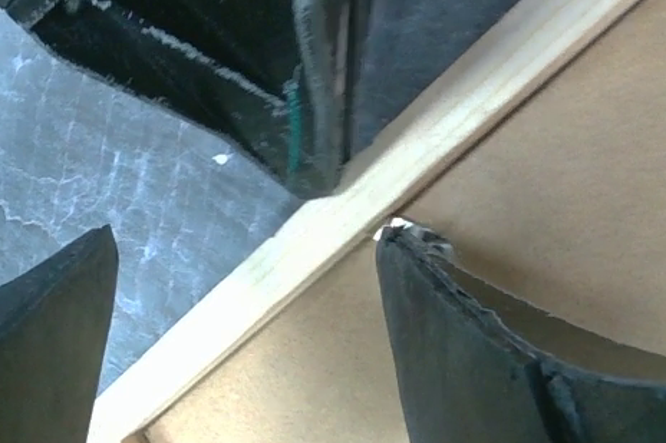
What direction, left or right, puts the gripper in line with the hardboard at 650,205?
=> Right
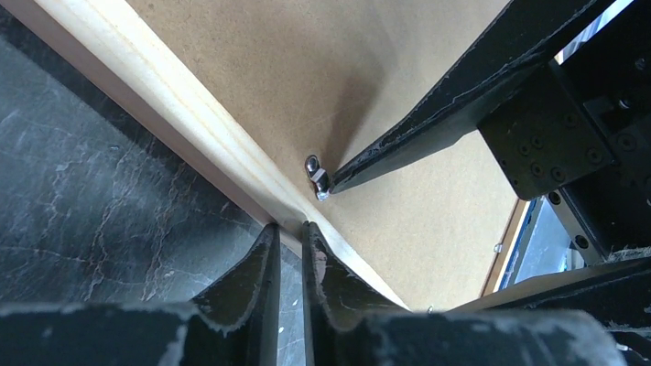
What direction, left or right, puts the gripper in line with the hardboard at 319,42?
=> Right
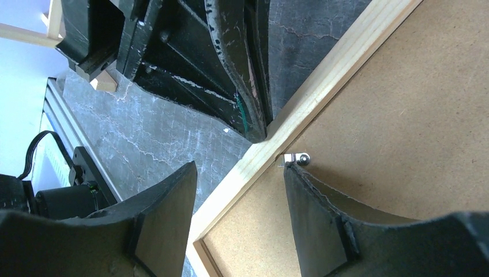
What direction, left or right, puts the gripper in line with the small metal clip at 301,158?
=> Right
